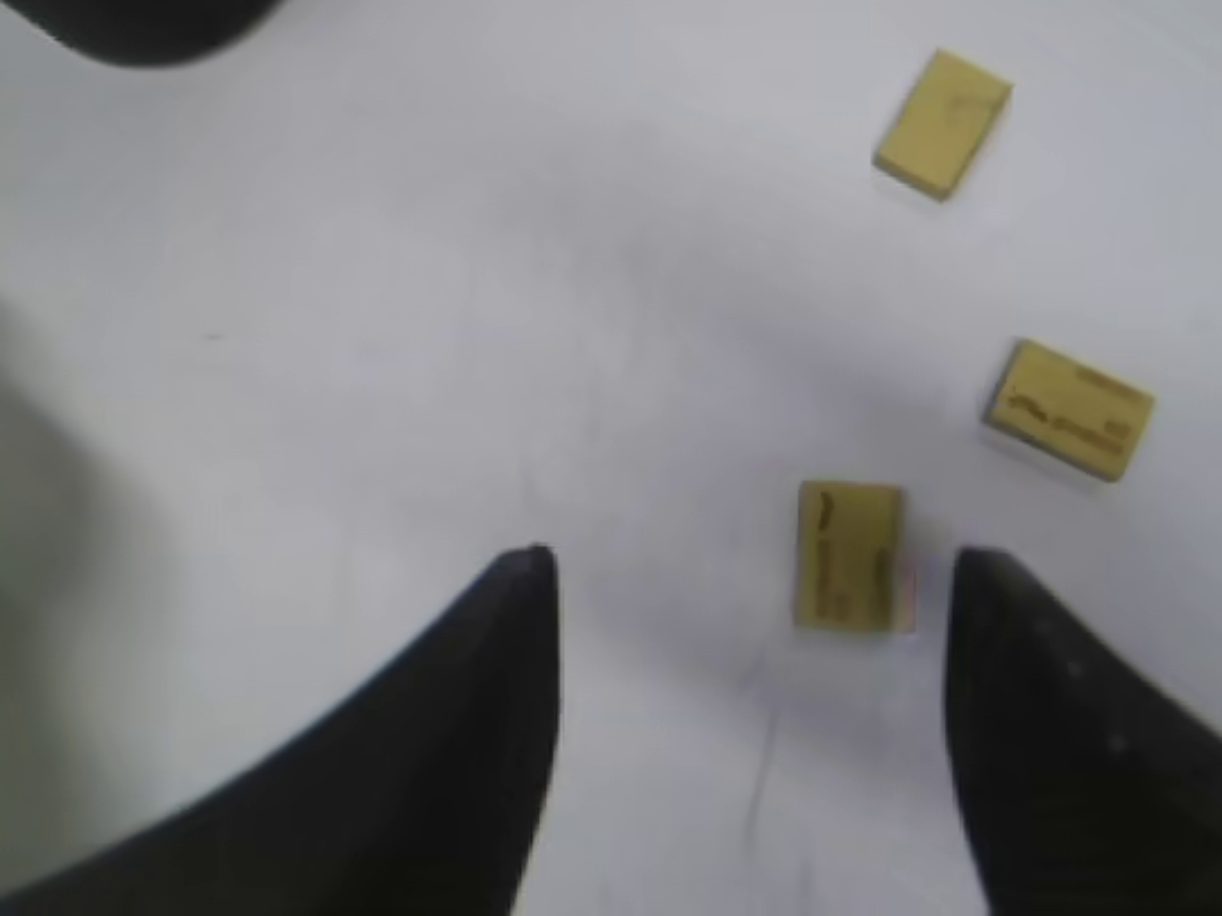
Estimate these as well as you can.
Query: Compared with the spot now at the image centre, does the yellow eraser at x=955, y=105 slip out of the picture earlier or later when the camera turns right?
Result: Later
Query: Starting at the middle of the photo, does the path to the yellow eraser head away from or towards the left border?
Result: Away from
